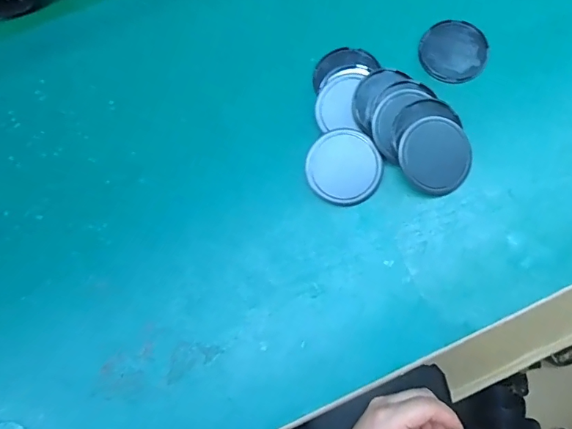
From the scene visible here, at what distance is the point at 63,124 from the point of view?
0.362 meters

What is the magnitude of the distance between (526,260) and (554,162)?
75 millimetres

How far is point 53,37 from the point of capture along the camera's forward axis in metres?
0.380

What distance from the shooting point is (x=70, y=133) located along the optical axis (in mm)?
360

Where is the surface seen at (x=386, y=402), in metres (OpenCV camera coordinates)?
(0.089, 0.158, 0.378)

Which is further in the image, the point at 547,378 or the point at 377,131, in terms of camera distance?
the point at 547,378

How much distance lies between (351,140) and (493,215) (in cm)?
10.8

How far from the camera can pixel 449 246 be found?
277 mm

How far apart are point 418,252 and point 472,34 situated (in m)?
0.167

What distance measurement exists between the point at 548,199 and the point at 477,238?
57 mm

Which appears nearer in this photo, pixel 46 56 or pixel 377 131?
pixel 377 131

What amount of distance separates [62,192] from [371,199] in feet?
0.715

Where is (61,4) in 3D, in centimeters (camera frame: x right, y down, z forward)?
(-17.9, -17.6, 39.4)

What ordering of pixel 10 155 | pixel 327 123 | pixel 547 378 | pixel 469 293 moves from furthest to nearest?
pixel 547 378
pixel 10 155
pixel 327 123
pixel 469 293

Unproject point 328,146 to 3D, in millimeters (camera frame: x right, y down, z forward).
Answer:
(32, -47, 297)

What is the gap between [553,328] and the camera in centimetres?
59.6

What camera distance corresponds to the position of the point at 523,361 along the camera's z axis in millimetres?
554

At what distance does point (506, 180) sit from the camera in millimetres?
277

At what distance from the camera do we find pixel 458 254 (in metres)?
0.275

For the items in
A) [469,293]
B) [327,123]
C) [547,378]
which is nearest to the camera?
[469,293]

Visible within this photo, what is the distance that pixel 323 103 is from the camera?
0.302 m

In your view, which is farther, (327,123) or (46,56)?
(46,56)

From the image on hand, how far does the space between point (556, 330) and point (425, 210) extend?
0.465m
